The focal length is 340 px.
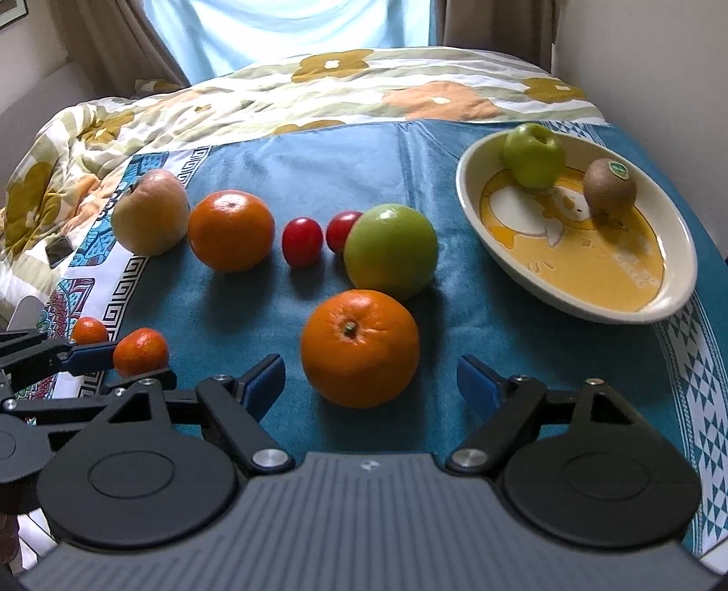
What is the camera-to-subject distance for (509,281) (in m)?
0.205

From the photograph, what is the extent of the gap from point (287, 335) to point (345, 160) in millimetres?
183

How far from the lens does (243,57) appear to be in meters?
1.275

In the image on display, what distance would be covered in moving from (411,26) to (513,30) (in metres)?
0.461

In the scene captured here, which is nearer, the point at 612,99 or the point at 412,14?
the point at 612,99

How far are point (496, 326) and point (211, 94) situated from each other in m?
1.184

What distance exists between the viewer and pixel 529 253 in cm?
21.5

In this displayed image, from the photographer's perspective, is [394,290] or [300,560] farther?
[394,290]

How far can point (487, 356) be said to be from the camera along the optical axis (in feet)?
0.582

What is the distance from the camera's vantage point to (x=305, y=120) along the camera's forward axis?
74.7 cm

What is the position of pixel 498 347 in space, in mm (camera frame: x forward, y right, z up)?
(180, 73, -37)

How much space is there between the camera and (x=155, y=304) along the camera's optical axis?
22.4 centimetres

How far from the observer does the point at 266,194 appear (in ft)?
0.944

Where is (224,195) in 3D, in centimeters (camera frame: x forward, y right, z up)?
(21.3, -9.8, 5.9)

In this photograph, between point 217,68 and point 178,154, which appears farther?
point 217,68

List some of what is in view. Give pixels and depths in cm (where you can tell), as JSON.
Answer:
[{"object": "kiwi", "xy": [610, 184], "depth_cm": 20.7}, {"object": "green apple", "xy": [533, 156], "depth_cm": 22.3}, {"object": "teal cloth", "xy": [319, 150], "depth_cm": 32.3}, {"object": "oval bowl", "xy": [674, 300]}, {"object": "yellowish apple", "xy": [151, 218], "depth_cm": 21.9}, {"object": "flowered quilt", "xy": [273, 96], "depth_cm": 90.8}]

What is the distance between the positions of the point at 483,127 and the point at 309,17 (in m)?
1.351

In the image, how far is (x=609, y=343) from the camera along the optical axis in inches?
6.79
